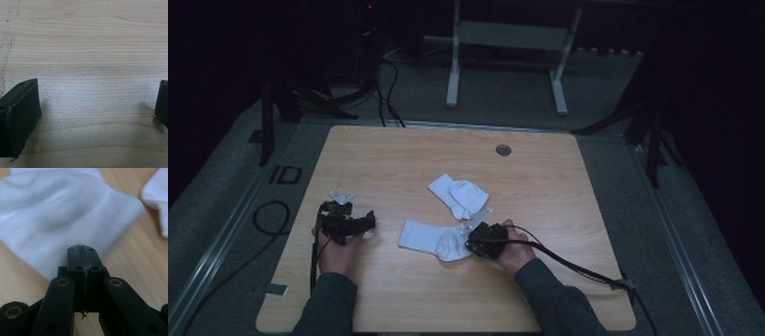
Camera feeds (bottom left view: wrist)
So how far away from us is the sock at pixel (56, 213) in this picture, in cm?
The sock at pixel (56, 213) sits 11.8 centimeters from the camera.
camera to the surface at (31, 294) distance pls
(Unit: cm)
The camera depth at the surface at (31, 294) is 10.5 centimeters.
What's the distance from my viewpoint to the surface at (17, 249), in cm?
The surface at (17, 249) is at a depth of 10.6 centimeters.
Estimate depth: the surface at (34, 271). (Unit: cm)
Measured from the camera, the surface at (34, 271) is 10.9 centimeters away.
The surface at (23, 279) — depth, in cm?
The surface at (23, 279) appears at a camera distance of 10.6 centimeters.
